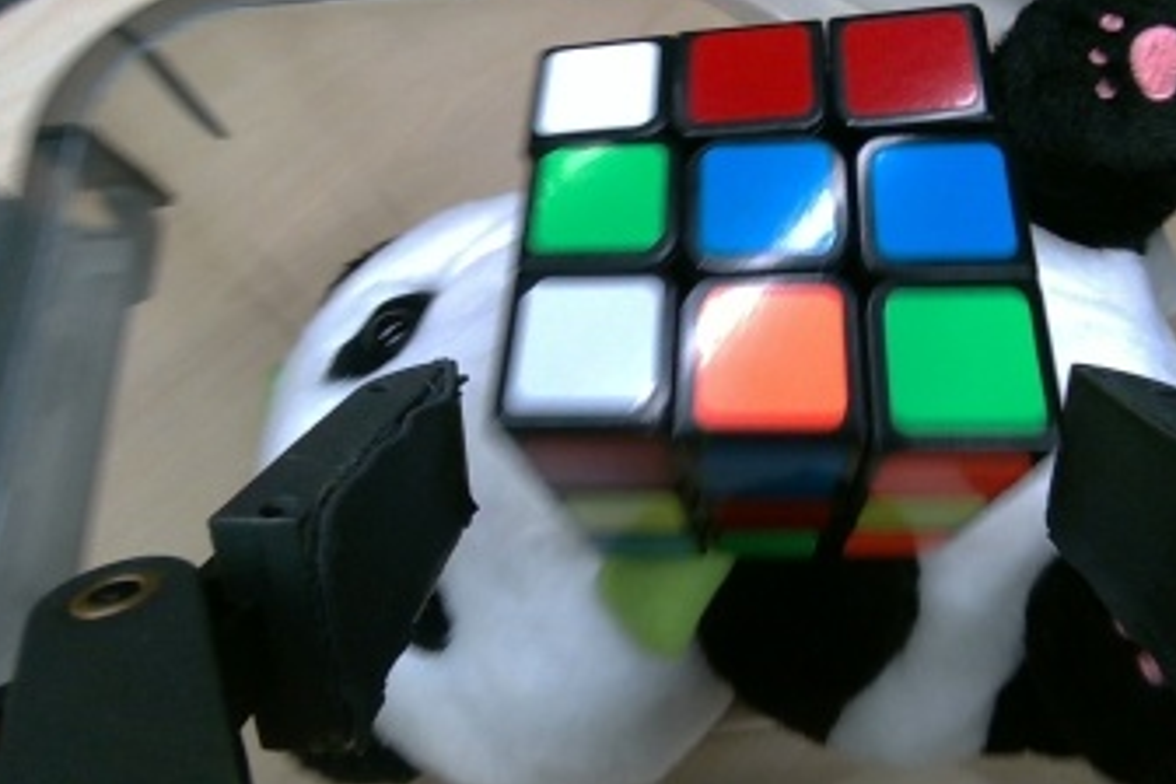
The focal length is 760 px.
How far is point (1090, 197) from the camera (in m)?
0.14
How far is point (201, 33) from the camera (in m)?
0.17
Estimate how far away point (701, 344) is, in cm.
9.0
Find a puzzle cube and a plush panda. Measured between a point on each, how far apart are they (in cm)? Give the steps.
Puzzle cube: pixel (768, 239), depth ≈ 9.5 cm
Plush panda: pixel (547, 684), depth ≈ 13.9 cm
Gap in the image plane ≈ 8.2 cm
Depth gap = 13.9 - 9.5 = 4.4 cm
Total distance = √(gap in the image plane² + depth gap²) = √(8.2² + 4.4²) = 9.3 cm
